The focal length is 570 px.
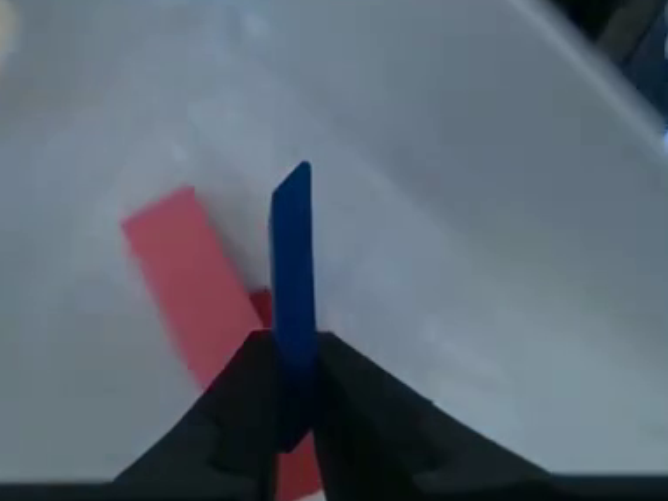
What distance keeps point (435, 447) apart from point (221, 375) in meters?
0.034

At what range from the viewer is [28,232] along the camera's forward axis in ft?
0.431

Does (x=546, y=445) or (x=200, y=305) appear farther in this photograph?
(x=546, y=445)

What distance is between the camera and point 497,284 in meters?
0.154

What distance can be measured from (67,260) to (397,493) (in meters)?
0.105

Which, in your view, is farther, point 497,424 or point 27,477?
point 497,424

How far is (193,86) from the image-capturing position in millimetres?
137

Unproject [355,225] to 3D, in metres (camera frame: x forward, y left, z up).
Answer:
(0.146, -0.005, 0.006)

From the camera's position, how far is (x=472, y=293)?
15.3 cm

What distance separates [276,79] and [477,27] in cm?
5.2

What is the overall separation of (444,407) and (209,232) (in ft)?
0.258

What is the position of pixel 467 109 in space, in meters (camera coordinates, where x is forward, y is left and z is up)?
(0.150, -0.033, 0.035)

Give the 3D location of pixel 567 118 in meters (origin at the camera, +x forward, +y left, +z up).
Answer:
(0.156, -0.058, 0.034)

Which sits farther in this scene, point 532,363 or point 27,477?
point 532,363

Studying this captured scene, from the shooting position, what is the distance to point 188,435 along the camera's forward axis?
64mm

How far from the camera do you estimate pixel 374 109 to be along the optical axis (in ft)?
0.478

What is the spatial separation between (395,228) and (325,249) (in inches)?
0.73

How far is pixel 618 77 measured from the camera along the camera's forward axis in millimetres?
158

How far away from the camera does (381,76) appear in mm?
146

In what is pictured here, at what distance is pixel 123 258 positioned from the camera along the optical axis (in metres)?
0.136

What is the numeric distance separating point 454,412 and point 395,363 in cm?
2.1
